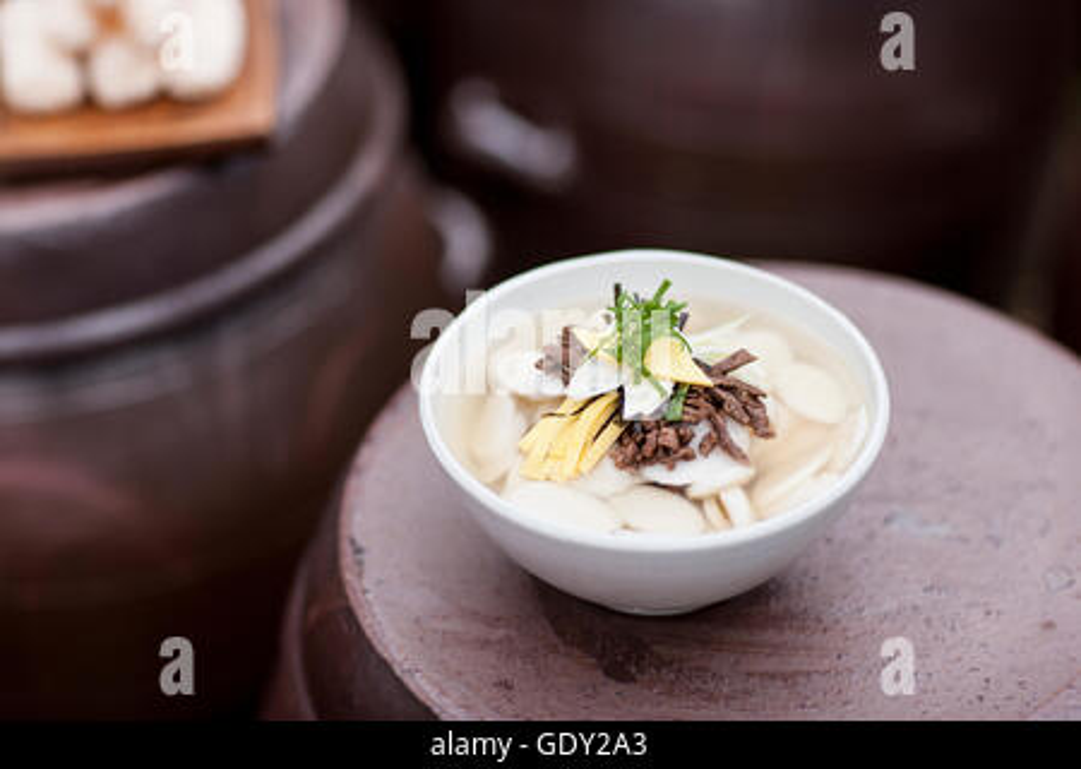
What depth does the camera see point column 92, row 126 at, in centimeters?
Estimated at 99.9 cm.
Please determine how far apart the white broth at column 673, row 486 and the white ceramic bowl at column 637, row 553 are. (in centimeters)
My estimate is 4.8 cm.
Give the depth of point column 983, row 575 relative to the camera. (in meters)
It's roughly 0.793 m from the lens.
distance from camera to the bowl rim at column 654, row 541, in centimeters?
It's 70.3 cm away.
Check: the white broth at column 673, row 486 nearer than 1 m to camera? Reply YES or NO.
YES
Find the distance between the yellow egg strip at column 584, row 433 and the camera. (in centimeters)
It's 73.7 cm away.
